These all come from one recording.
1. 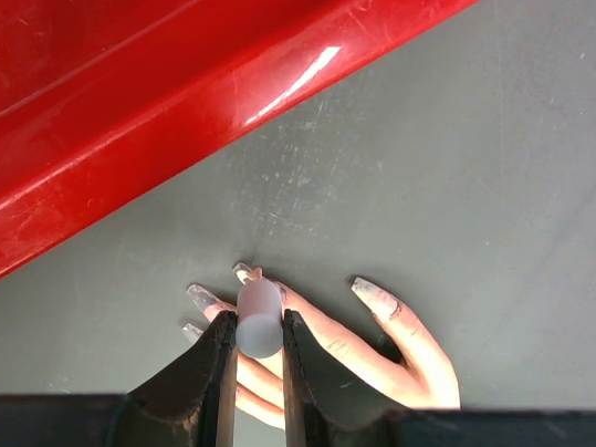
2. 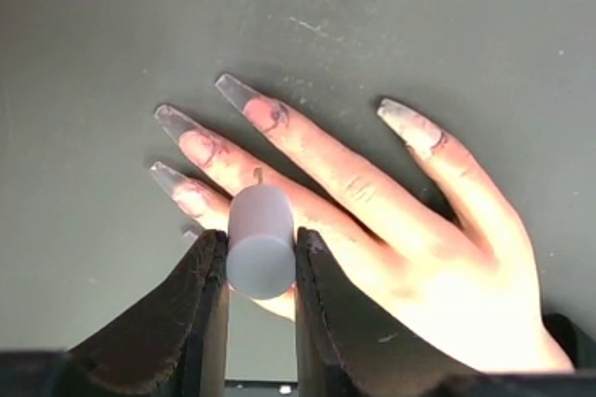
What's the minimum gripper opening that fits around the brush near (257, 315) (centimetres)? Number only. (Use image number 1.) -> 1.3
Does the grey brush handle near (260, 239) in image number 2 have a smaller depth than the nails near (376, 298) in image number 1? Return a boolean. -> true
